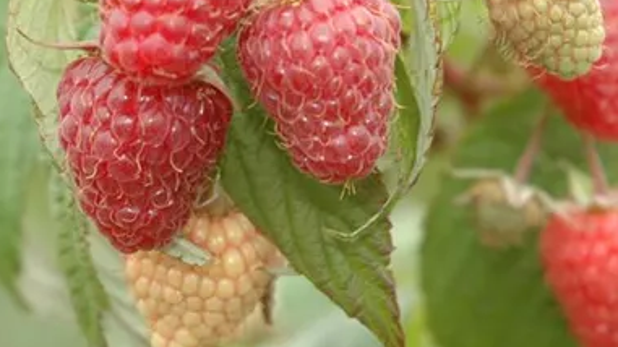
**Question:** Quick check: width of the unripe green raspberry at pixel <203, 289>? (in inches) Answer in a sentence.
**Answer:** To fit around the unripe green raspberry at pixel <203, 289>, the fingers should spread 0.6 in.

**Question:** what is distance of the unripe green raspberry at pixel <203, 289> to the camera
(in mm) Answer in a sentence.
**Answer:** The unripe green raspberry at pixel <203, 289> sits 267 mm from the camera.

